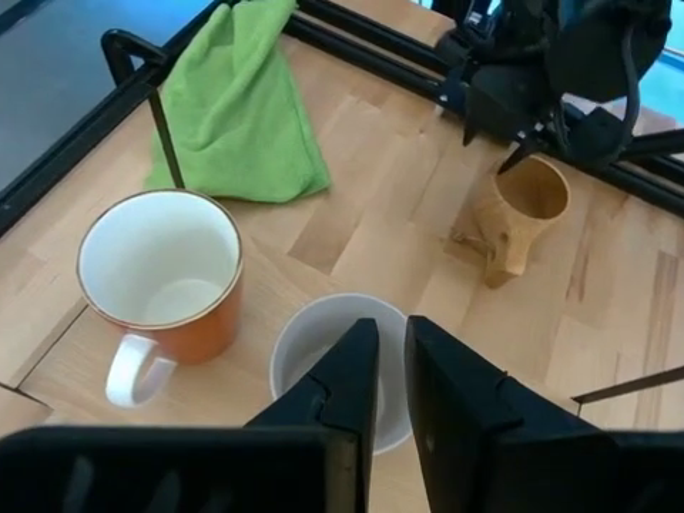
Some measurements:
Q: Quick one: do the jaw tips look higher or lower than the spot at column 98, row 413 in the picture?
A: Higher
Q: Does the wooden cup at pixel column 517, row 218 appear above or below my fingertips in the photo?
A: Above
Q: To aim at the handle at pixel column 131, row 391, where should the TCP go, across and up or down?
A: 132 mm left; 101 mm down
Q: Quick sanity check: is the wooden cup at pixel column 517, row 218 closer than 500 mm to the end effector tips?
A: Yes
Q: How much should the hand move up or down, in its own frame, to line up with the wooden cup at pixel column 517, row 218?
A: 55 mm down
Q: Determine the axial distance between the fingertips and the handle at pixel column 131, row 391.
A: 120 mm
